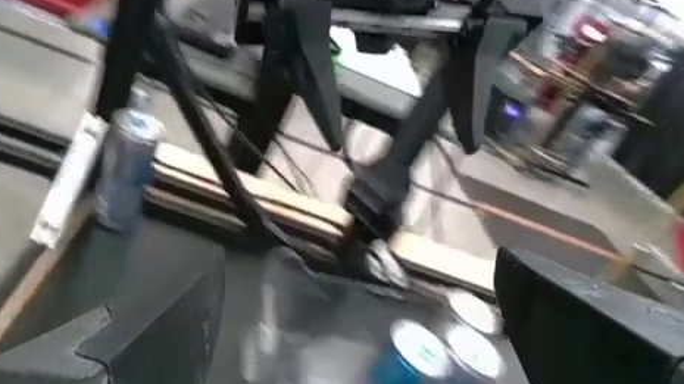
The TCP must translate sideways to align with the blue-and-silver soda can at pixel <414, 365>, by 7 cm right.
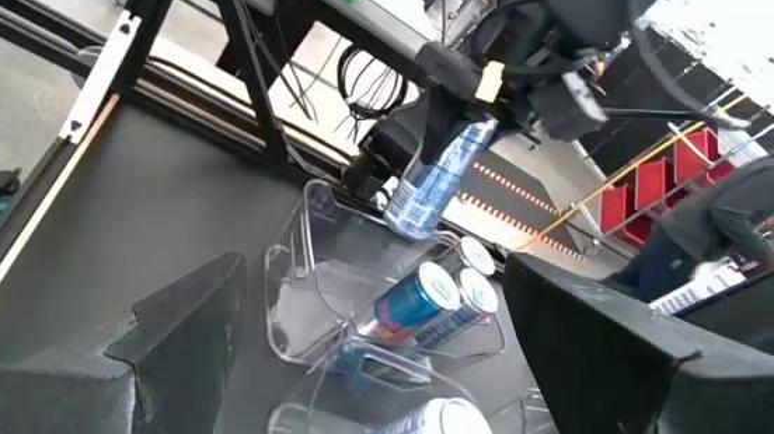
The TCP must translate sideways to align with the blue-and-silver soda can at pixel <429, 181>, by 8 cm right.
